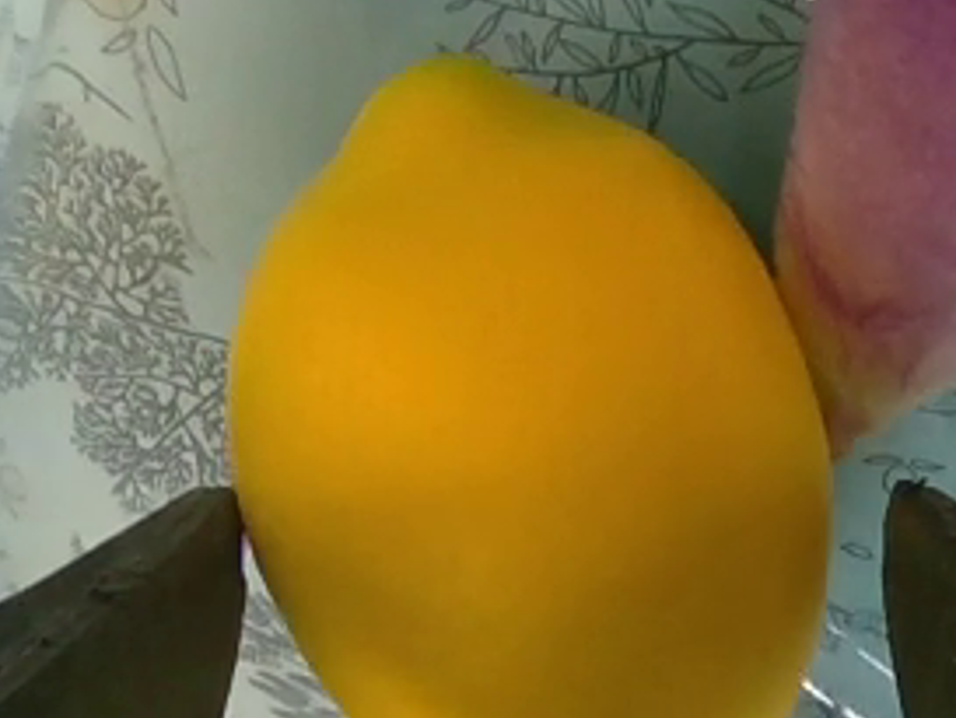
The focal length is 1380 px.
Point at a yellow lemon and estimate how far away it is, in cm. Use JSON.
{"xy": [530, 464], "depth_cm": 12.8}
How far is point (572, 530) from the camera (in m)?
0.128
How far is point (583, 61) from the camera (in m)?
0.171
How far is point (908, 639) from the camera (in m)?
0.138
